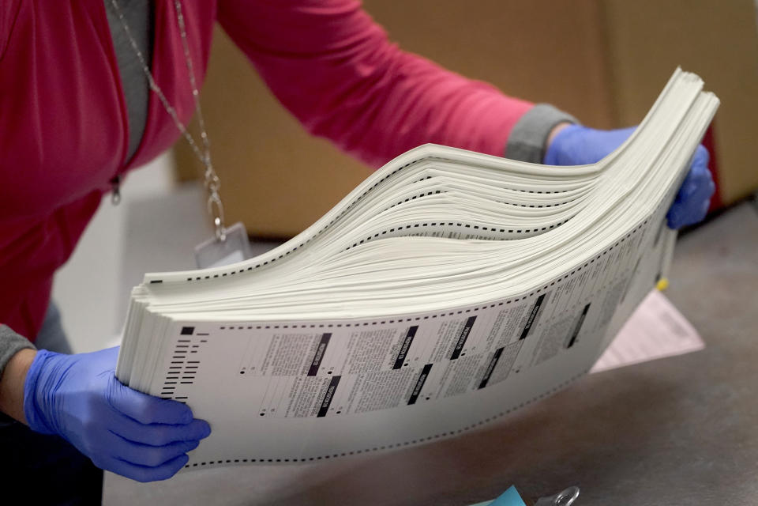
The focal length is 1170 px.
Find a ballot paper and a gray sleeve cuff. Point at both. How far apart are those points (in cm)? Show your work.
Ballot paper: pixel (419, 297), depth ≈ 78.9 cm
Gray sleeve cuff: pixel (534, 133), depth ≈ 107.6 cm
Gap in the image plane ≈ 18.2 cm
Depth gap = 107.6 - 78.9 = 28.7 cm
Straight-line distance = √(gap in the image plane² + depth gap²) = √(18.2² + 28.7²) = 34.0 cm
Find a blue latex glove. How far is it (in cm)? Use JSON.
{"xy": [109, 415], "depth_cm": 82.0}
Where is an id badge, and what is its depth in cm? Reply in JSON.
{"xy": [224, 248], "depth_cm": 103.9}
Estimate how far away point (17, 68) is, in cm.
93.1
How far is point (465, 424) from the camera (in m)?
0.94
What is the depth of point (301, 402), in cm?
83.0
